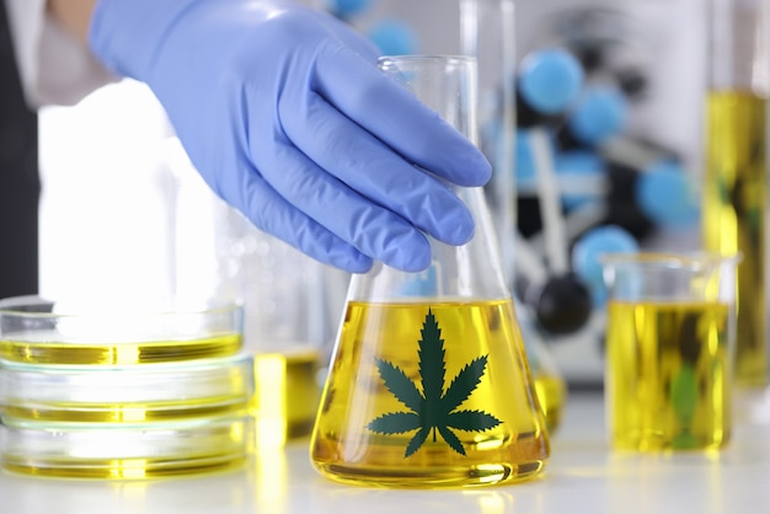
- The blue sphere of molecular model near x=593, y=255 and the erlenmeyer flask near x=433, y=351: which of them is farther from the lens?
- the blue sphere of molecular model
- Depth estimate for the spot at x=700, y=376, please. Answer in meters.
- about 0.683 m
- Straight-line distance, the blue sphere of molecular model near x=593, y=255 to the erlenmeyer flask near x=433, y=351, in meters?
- about 0.294 m
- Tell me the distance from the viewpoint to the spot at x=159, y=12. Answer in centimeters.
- about 73.2 cm
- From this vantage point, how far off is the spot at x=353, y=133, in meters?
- about 0.606 m
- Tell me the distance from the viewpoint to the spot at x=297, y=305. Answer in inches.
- about 30.3 in
